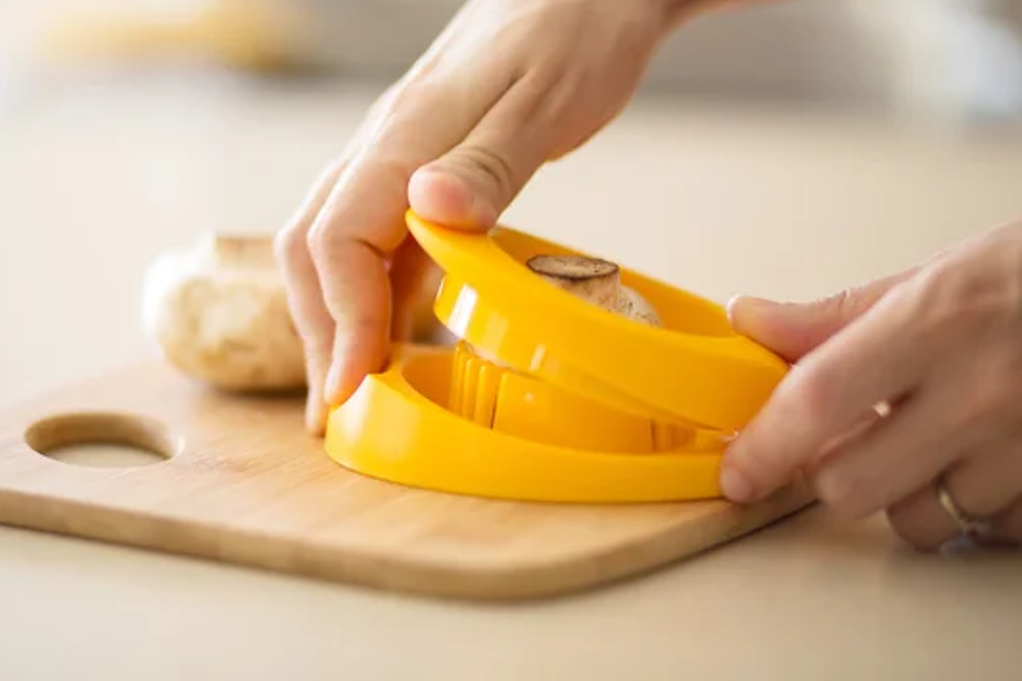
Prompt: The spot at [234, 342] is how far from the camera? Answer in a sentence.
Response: From the look of it, the spot at [234, 342] is 73.1 cm from the camera.

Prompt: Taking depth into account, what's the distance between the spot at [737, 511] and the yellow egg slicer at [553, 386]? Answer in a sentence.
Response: The 3D distance between the spot at [737, 511] and the yellow egg slicer at [553, 386] comes to 6.5 cm.

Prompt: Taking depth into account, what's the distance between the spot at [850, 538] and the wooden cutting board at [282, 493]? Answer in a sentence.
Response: In the real scene, the spot at [850, 538] and the wooden cutting board at [282, 493] are separated by 16.4 cm, point to point.

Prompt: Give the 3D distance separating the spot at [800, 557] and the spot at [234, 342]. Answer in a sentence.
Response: Going straight from the spot at [800, 557] to the spot at [234, 342] covers 21.9 cm.

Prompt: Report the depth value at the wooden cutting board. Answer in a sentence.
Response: The wooden cutting board appears at a camera distance of 62.6 cm.

